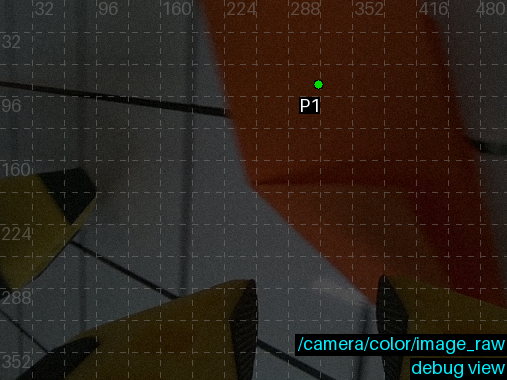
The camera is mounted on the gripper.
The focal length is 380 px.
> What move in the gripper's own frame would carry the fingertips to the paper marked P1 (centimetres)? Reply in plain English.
The gripper-frame move from the fingertips to the paper marked P1 is 0 cm right, 4 cm up and 6 cm forward.
